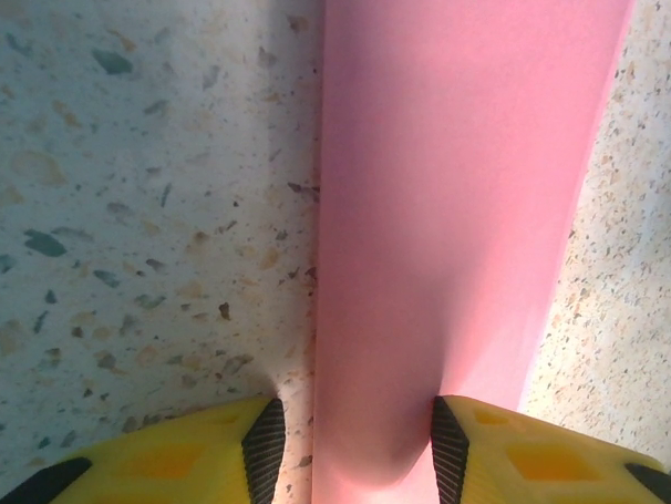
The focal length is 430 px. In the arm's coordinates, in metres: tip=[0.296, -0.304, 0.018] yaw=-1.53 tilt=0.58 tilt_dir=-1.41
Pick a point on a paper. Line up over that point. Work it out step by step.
Paper: pixel (460, 213)
Where the gripper would land: (341, 399)
Gap right in the image ≈ 0.030 m
Gap up in the image ≈ 0.039 m
Image right, in the arm's axes = (cos(yaw), sin(yaw)) = (cos(-1.53), sin(-1.53)) = (0.041, -0.999)
Image up, in the arm's axes = (-sin(yaw), cos(yaw)) = (0.999, 0.041)
Move = gap right * image right + gap up * image up = 0.030 * (0.041, -0.999) + 0.039 * (0.999, 0.041) = (0.040, -0.028) m
Goal = tip + move = (0.296, -0.304) + (0.040, -0.028) = (0.336, -0.332) m
Distance to move = sqrt(0.040^2 + (-0.028)^2) = 0.049 m
Lined up before the move (within 0.02 m)? 0.049 >= 0.02, so no
